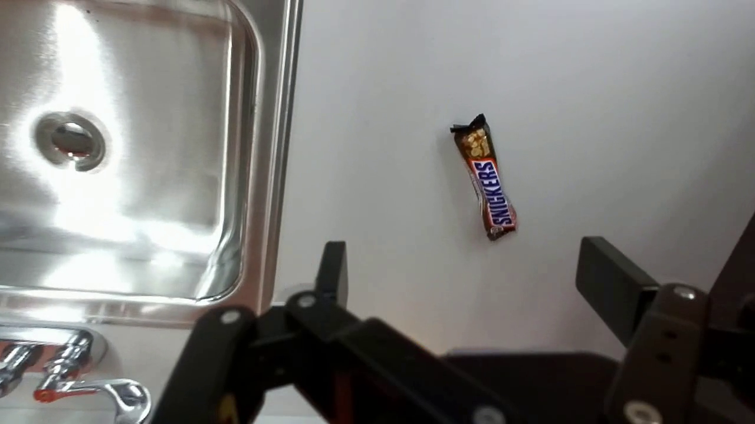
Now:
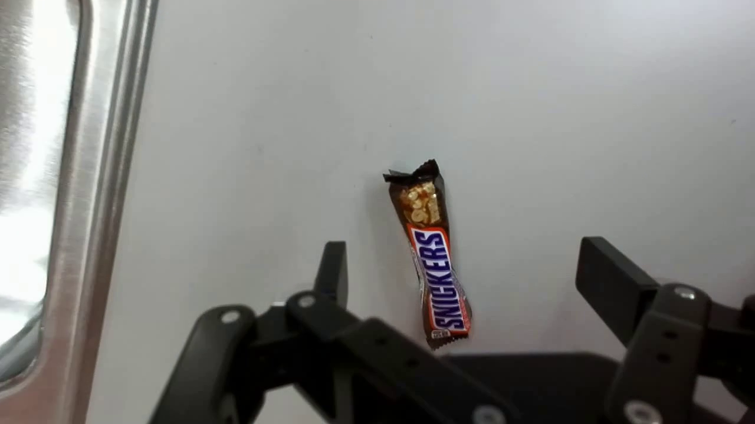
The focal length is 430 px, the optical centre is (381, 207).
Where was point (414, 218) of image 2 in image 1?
[473, 154]
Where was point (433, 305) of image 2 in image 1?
[490, 210]
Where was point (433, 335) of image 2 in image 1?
[491, 231]
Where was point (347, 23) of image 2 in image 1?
[417, 31]
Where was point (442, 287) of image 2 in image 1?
[495, 197]
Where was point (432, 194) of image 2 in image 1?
[483, 136]
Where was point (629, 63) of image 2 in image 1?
[611, 27]
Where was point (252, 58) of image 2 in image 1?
[359, 64]
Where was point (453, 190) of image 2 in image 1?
[496, 132]
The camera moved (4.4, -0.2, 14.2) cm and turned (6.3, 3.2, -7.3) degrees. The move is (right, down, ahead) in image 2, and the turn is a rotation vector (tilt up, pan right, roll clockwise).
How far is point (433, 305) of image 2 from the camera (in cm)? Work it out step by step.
Same point in image 1: (490, 210)
Lens distortion: small
Corrected for the turn = (490, 210) rotated by (-6.3, -3.2, 7.3) degrees = (461, 269)
Disparity in y = 269 − 305 = -36 px
Pixels from centre = 269 − 207 = 62 px
Depth = (focal length × move down − pixels from centre × move ahead) / disparity = (430 × (-0.2) − 62 × 14.2) / (-36) = (-86 − 880.4) / (-36) = -966.4 / (-36) = 26.8 cm
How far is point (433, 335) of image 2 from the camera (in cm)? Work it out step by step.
Same point in image 1: (491, 231)
Lens distortion: small
Corrected for the turn = (491, 231) rotated by (-6.3, -3.2, 7.3) degrees = (460, 291)
Disparity in y = 291 − 335 = -44 px
Pixels from centre = 291 − 207 = 84 px
Depth = (focal length × move down − pixels from centre × move ahead) / disparity = (430 × (-0.2) − 84 × 14.2) / (-44) = (-86 − 1192.8) / (-44) = -1278.8 / (-44) = 29.1 cm
